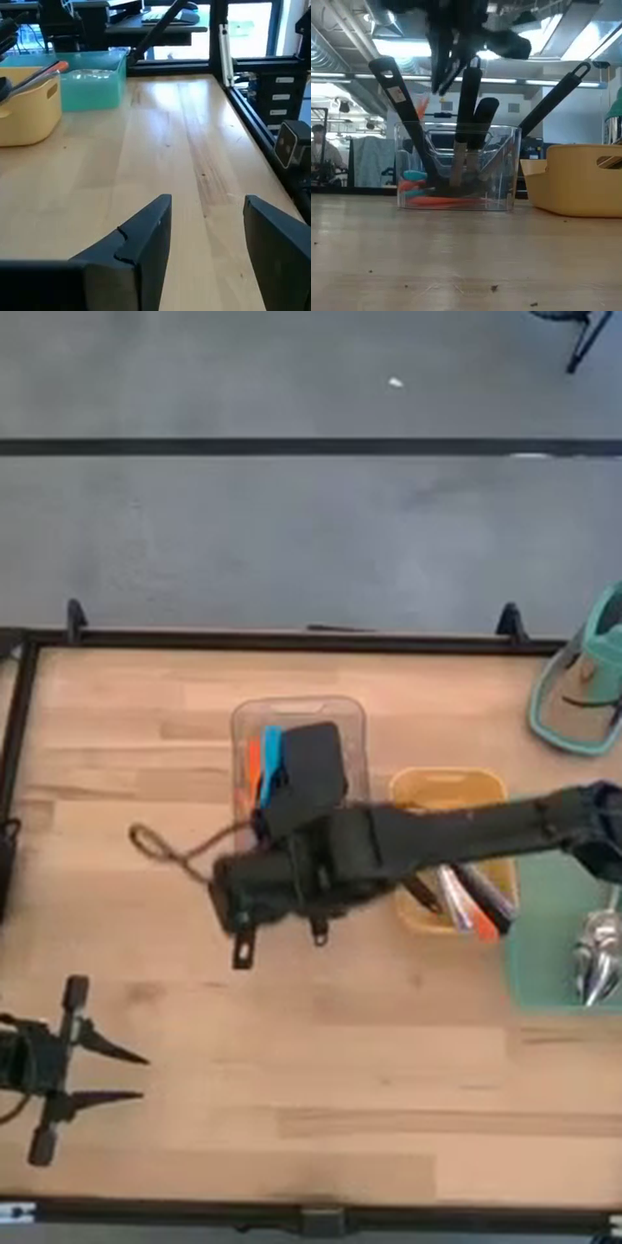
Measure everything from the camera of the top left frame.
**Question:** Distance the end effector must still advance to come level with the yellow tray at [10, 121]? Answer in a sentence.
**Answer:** Looking down the gripper's axis, the fingertips are behind the yellow tray at [10, 121] by 27.1 cm.

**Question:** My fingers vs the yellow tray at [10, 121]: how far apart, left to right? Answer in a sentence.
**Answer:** The lateral move that lines the hand up with the yellow tray at [10, 121] is 23.9 cm left.

